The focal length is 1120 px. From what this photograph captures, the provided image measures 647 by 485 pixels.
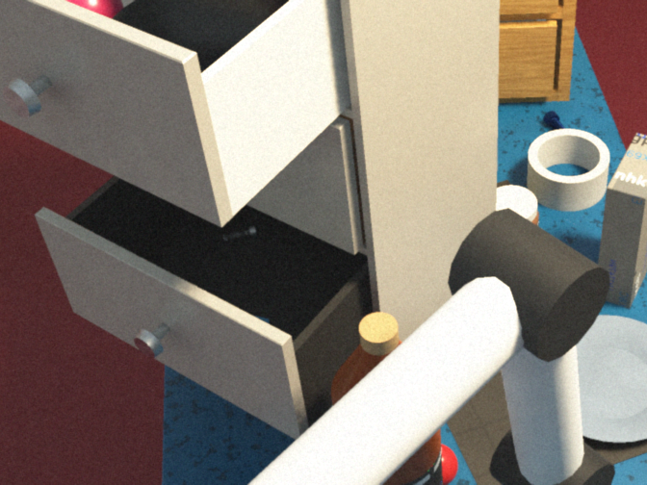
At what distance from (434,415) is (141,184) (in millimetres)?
259

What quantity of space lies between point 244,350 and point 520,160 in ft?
2.050

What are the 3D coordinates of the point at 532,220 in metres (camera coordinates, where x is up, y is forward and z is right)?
(0.024, 1.232, 0.231)

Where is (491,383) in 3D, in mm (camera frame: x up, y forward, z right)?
(-150, 1190, 179)

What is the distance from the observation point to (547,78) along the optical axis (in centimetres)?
146.0

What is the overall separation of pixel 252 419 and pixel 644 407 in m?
0.409

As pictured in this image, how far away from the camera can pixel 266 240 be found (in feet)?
3.772

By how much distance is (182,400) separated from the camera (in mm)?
1218

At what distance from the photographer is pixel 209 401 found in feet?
3.981

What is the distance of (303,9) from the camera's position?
2.400 ft

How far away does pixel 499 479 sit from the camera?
3.177 ft

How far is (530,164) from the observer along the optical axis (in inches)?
53.33

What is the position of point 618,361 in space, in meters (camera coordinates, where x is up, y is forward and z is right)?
(-0.127, 1.188, 0.315)

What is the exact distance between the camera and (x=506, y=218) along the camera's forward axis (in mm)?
739

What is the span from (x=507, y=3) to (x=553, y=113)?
164mm

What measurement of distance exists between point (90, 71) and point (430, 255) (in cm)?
40.5

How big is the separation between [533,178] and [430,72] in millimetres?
507

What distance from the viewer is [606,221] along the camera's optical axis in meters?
1.169

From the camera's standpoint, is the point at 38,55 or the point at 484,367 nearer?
the point at 484,367
